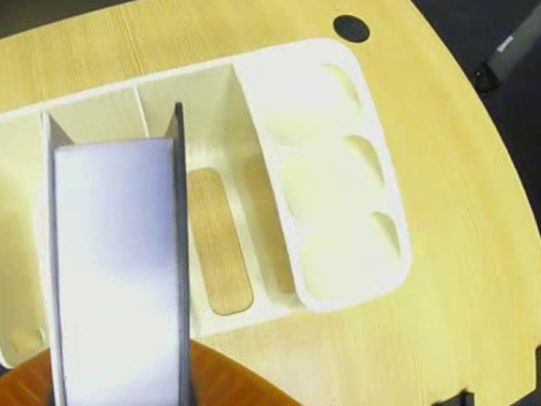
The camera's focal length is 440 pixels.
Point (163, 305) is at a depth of 103 mm.
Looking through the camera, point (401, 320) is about 472 mm away.
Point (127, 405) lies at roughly 98 mm from the camera.
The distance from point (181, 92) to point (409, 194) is 317 mm.
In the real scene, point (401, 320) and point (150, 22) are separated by 541 mm, point to point.
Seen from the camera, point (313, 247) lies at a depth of 333 mm.
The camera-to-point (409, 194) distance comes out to 516 mm.
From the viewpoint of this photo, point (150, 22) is 541 mm away.
